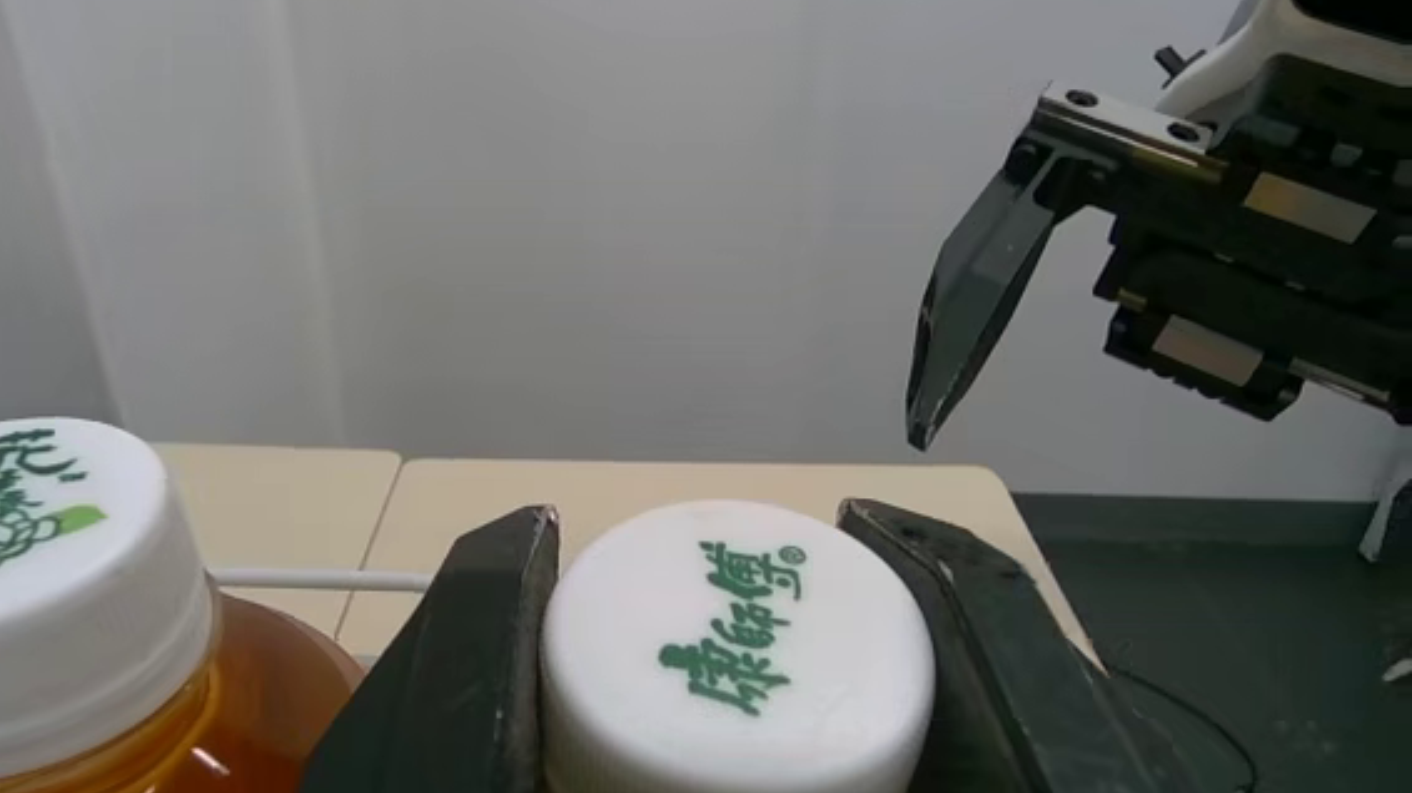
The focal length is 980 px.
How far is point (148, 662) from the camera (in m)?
0.088
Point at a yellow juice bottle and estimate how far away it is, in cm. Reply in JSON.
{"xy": [739, 669], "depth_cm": 7.2}
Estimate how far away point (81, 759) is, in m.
0.087
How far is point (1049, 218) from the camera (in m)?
0.170
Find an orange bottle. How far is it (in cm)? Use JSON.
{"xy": [83, 731], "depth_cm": 8.5}
